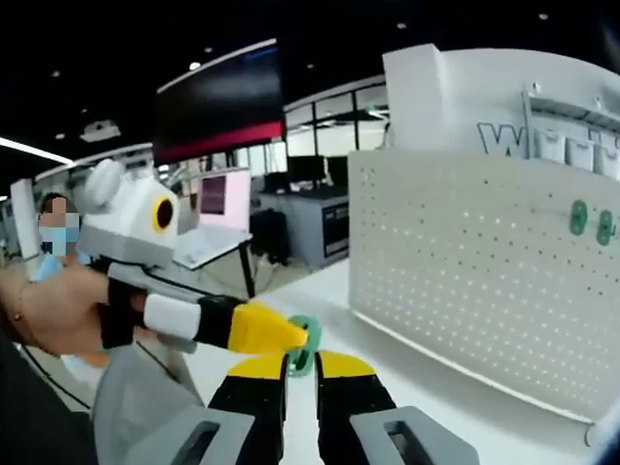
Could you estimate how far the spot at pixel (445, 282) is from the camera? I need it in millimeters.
341 millimeters
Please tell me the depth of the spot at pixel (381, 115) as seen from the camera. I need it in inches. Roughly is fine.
136 inches
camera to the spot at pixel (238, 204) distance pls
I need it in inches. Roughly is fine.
32 inches
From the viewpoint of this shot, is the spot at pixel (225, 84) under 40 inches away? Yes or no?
yes
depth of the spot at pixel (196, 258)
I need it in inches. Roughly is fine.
26 inches
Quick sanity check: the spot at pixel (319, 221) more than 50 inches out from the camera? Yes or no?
yes
